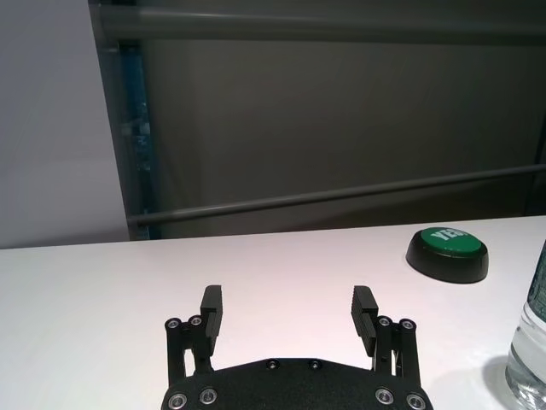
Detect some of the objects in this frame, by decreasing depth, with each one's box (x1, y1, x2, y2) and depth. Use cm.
- green button: [421, 227, 482, 254], 37.0 cm
- clear plastic bottle: [506, 243, 546, 410], 23.0 cm

